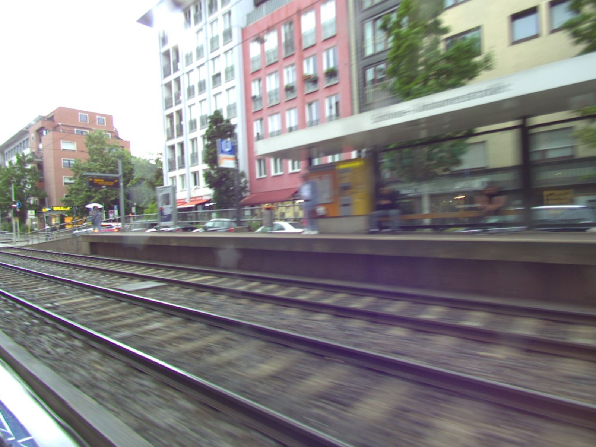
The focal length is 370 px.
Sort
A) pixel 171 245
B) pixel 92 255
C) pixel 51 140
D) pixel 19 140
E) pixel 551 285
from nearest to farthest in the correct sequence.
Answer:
1. pixel 551 285
2. pixel 171 245
3. pixel 92 255
4. pixel 51 140
5. pixel 19 140

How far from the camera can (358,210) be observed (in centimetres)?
1047

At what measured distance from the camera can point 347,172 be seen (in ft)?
35.0

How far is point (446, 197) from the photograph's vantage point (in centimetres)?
1933

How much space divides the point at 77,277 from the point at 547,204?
12.1 metres

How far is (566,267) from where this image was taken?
21.1ft

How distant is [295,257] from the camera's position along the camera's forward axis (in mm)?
10397

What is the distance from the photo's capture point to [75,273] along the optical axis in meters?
11.2

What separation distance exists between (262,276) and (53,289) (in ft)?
16.6

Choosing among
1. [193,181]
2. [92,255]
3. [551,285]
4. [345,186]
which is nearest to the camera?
[551,285]

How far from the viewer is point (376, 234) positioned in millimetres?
7990

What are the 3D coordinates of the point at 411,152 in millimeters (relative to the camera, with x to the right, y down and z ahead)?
(4810, -2924, 15835)

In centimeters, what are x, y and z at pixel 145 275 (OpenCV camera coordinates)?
(-420, 139, 1012)

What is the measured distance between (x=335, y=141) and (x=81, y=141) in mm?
63451

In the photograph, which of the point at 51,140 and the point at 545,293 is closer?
the point at 545,293

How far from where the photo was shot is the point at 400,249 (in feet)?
25.0

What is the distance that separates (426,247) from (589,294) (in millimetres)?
2612

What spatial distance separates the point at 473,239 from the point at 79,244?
2066 cm

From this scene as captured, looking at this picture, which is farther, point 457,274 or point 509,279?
point 457,274

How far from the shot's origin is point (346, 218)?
35.5 feet

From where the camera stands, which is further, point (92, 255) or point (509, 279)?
point (92, 255)

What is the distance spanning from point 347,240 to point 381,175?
9.05ft

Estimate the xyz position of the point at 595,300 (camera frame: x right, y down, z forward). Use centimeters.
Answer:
(480, 121, 611)
